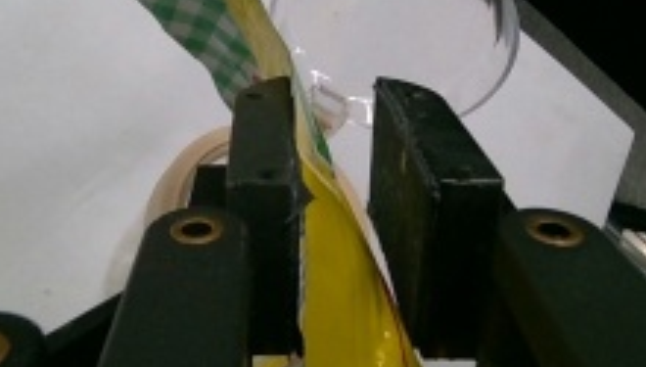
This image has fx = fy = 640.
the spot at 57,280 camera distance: 27.0 centimeters
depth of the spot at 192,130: 32.5 centimeters
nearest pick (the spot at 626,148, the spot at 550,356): the spot at 550,356
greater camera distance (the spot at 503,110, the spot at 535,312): the spot at 503,110
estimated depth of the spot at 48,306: 26.5 centimeters
